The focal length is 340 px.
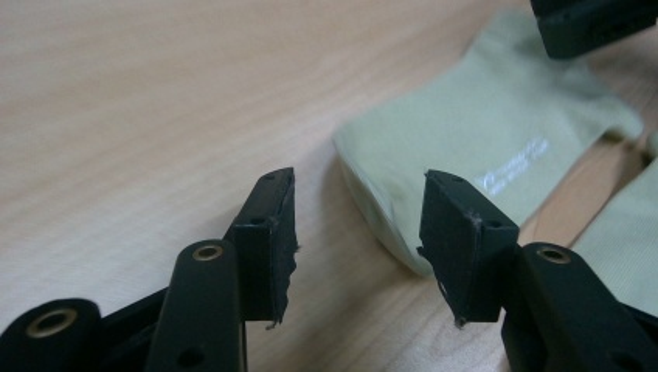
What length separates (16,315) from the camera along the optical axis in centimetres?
9.7

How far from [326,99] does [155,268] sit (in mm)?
100

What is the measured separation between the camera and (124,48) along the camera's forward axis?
158mm

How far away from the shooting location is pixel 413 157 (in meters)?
0.143

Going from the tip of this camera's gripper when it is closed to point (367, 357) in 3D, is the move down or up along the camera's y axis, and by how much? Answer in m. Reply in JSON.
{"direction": "down", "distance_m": 0.045}

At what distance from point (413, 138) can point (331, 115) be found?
38 mm

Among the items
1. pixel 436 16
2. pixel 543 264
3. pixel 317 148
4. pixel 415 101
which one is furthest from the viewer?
pixel 436 16

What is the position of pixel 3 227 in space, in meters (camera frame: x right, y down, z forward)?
(-0.106, 0.013, 0.109)

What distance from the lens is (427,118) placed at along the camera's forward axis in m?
0.158

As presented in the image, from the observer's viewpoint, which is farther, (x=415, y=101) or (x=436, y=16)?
(x=436, y=16)

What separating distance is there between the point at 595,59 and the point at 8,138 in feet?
0.990

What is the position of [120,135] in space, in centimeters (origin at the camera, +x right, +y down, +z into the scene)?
(-8.3, -2.0, 13.3)

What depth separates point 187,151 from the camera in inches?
5.24

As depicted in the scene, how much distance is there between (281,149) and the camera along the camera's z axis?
0.458 ft

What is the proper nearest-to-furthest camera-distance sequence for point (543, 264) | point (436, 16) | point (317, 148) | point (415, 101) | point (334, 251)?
point (543, 264), point (334, 251), point (317, 148), point (415, 101), point (436, 16)

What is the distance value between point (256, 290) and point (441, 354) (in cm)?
6.8

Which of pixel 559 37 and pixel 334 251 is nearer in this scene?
pixel 334 251

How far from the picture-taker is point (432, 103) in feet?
0.538

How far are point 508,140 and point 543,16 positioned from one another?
0.075m

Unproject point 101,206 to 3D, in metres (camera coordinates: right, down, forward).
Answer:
(-0.080, 0.007, 0.117)

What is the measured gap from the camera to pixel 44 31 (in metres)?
0.157

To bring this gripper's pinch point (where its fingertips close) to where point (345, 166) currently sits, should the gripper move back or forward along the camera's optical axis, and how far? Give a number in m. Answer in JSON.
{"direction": "forward", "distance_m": 0.022}

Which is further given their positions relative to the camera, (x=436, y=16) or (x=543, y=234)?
(x=436, y=16)

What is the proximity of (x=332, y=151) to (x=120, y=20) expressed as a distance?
0.422 feet

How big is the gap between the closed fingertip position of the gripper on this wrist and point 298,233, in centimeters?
2.4

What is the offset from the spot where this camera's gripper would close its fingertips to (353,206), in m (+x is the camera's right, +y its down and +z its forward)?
(0.000, 0.000, 0.016)

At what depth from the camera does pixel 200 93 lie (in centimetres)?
14.9
